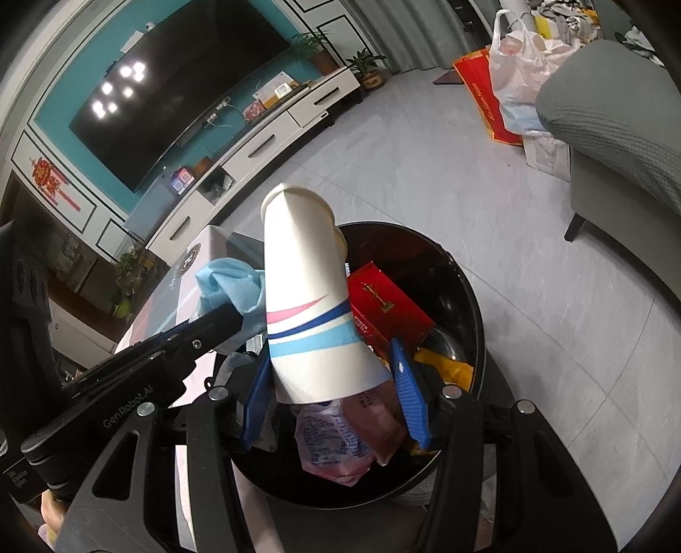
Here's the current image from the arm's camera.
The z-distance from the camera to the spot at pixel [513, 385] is 39.8 centimeters.
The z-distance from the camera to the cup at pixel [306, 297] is 9.3 centimeters.
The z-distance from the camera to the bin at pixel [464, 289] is 13.7 centimeters.
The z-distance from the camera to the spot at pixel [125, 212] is 159.7 centimeters.
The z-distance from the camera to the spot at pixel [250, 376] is 8.7 centimeters.
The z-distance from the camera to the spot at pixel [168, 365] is 8.4 centimeters.
